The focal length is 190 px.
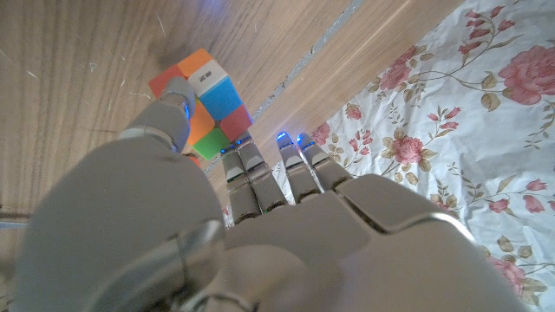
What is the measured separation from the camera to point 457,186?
0.359 metres

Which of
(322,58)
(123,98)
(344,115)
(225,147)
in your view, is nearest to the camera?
(225,147)

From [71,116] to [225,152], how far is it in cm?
15.1

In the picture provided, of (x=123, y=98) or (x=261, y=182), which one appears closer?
(x=261, y=182)

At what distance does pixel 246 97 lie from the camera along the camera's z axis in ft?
0.919

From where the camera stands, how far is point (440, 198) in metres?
0.375

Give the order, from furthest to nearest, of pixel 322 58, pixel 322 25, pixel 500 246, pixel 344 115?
1. pixel 344 115
2. pixel 500 246
3. pixel 322 58
4. pixel 322 25

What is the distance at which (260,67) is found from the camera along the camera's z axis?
0.247 metres

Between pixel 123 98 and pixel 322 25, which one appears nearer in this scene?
pixel 123 98

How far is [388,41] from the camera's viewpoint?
352mm

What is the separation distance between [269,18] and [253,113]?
14.4 centimetres

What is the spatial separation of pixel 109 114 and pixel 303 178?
20.5 centimetres

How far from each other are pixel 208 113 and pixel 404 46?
450 millimetres

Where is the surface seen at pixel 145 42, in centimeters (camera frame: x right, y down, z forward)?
(-10.5, -9.0, 16.0)

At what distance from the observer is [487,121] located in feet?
1.092

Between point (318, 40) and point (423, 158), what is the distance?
309mm

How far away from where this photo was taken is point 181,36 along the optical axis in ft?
0.559

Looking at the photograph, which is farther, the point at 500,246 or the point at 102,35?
the point at 500,246

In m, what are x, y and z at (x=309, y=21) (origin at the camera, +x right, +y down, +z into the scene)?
(0.042, -0.149, 0.225)

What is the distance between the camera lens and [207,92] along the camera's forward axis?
0.431 feet

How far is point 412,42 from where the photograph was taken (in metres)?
0.407

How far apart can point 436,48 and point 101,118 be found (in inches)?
22.20

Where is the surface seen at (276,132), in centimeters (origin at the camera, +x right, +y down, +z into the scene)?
(0.7, -5.7, 42.6)
